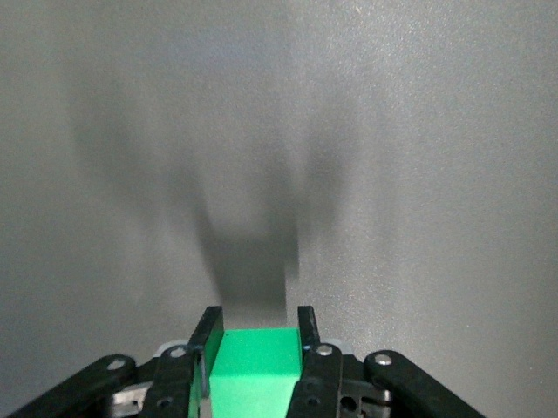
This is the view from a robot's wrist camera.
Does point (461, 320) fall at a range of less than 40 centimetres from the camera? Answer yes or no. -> Yes.
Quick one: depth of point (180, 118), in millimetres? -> 166 millimetres.
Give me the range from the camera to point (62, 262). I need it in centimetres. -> 19 centimetres.
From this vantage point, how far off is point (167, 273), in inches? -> 7 inches.
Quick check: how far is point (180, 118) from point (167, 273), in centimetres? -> 8 centimetres.
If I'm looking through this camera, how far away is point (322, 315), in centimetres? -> 19 centimetres.
